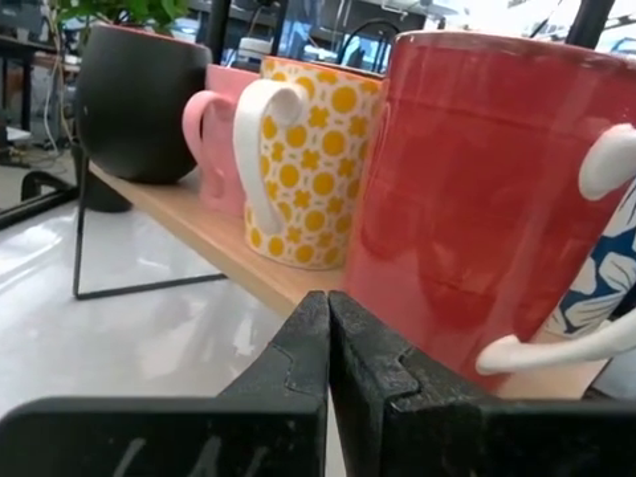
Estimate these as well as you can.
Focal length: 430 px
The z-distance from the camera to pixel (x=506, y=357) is 5.8in.
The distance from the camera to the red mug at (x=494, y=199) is 5.3in.
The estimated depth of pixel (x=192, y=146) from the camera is 10.5in.
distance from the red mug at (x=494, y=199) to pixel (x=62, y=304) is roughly 16.5in
